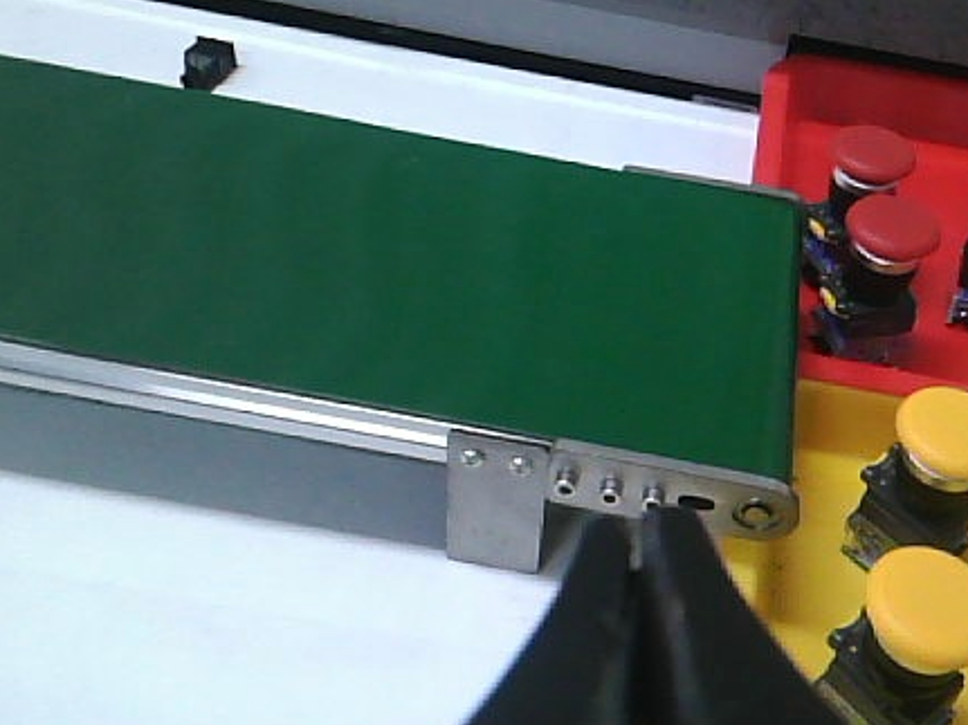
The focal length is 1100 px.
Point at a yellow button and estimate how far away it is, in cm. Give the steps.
Position in the image: (928, 604)
Edge pixels: (904, 549), (957, 668)
Apparent span = sqrt((957 - 904)**2 + (668 - 549)**2) = 130 px
Actual span ~ 3.5 cm
Distance = focal length * actual span / apparent span = 1100 * 3.5 / 130 = 29.6 cm
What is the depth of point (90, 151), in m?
0.427
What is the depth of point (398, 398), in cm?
35.5
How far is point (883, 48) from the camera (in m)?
0.588
